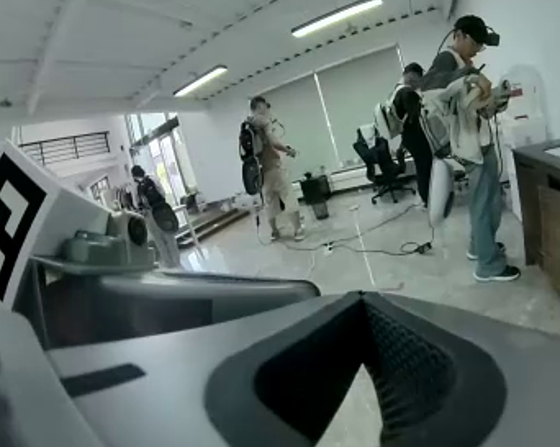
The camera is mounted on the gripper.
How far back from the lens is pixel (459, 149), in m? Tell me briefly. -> About 1.06 meters from the camera.
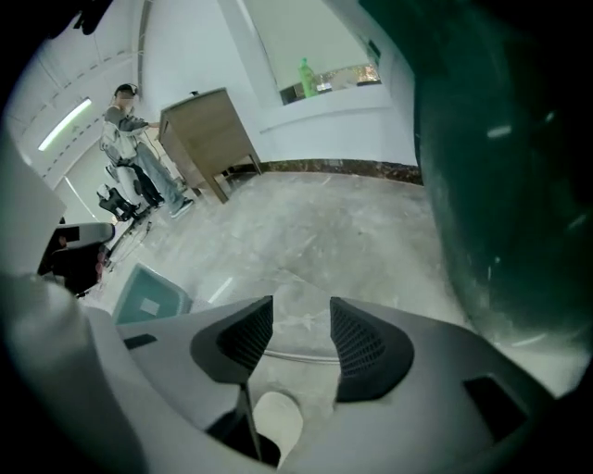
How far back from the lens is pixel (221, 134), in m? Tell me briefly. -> About 0.79 meters from the camera.
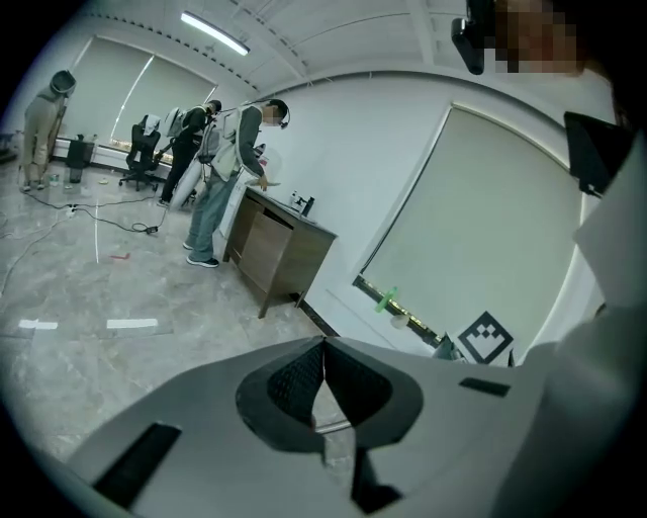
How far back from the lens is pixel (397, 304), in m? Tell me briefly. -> About 1.13 meters from the camera.
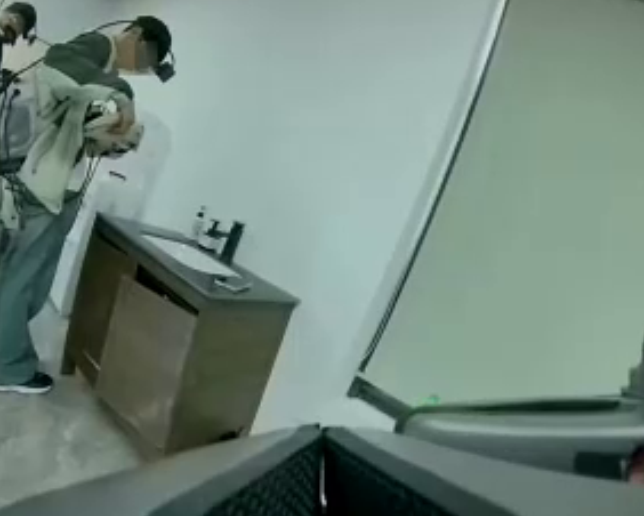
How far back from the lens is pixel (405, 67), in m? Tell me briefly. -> About 1.27 meters from the camera.
